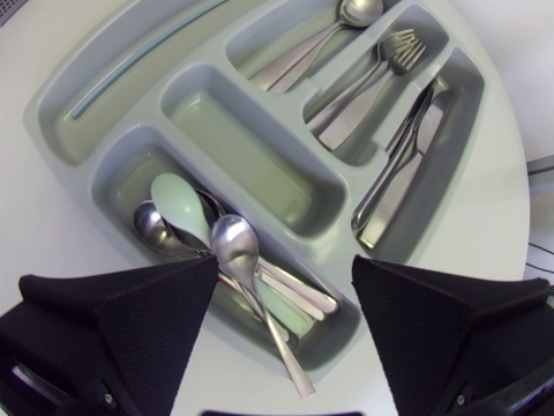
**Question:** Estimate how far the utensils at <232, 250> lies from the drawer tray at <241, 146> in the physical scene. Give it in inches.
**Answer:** That's roughly 2.8 inches.

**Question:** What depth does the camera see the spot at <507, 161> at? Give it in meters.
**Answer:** Somewhere near 0.283 meters.

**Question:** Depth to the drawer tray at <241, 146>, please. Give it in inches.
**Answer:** Close to 6.8 inches.

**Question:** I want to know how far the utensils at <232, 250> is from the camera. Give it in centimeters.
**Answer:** Around 14.2 centimeters.

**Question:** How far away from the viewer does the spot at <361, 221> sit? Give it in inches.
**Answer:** The spot at <361, 221> sits about 7.8 inches away.

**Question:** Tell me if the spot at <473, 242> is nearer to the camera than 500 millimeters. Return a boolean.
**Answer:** True

